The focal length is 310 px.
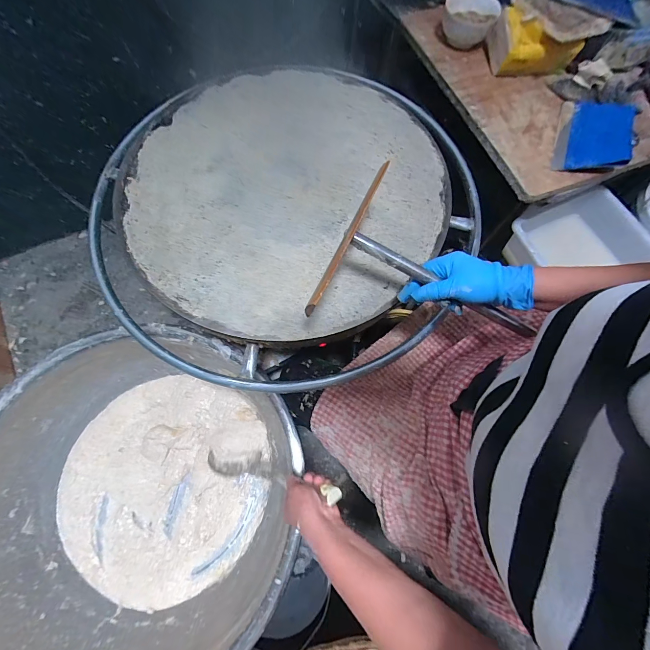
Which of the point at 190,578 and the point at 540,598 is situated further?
the point at 190,578

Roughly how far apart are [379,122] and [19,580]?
1.084 meters

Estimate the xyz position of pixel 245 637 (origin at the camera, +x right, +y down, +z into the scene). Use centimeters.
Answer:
(-12.0, 47.4, 47.5)

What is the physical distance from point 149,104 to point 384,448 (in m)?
1.135

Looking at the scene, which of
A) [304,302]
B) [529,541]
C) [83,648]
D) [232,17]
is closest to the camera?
[529,541]

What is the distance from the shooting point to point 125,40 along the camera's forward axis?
78.8 centimetres

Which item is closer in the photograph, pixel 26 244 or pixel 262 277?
pixel 262 277

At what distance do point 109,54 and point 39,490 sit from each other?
1028 mm

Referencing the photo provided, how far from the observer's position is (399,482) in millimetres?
439

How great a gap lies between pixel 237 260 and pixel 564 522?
481 mm

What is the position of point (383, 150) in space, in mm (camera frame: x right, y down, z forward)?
(111, -328, 588)

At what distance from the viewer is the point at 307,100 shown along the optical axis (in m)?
0.617

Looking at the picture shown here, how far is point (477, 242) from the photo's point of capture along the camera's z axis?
1.894ft

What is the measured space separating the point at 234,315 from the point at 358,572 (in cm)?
36.4

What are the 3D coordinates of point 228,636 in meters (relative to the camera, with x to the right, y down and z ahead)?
(-0.155, 0.500, 0.502)

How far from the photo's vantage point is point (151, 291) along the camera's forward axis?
487 millimetres

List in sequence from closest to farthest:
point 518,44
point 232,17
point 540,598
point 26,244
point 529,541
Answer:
1. point 540,598
2. point 529,541
3. point 518,44
4. point 232,17
5. point 26,244

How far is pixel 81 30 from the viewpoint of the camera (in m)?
0.724

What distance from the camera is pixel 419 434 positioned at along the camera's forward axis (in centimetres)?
47.2

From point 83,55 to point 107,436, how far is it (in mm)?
917

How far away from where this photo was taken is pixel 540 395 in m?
0.253

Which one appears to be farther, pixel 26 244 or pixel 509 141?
pixel 26 244

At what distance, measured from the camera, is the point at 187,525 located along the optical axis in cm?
66.3
